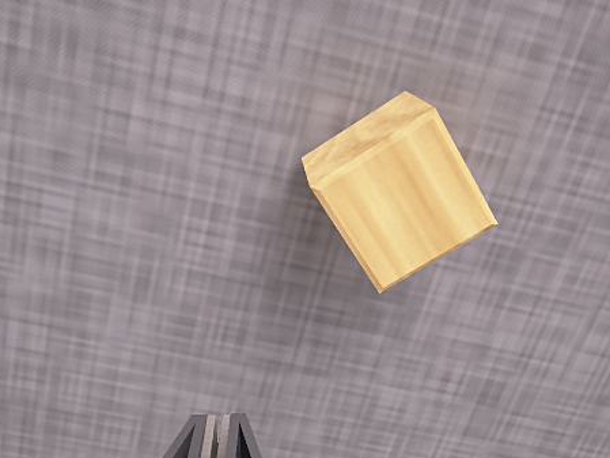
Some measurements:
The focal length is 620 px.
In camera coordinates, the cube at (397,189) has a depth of 13.4 cm.
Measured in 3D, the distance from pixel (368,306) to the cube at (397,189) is 5.3 cm.
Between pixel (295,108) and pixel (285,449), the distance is 10.6 cm.
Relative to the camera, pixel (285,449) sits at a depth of 19.2 cm.
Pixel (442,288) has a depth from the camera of 17.7 cm.
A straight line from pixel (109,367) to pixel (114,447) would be 2.9 cm long.
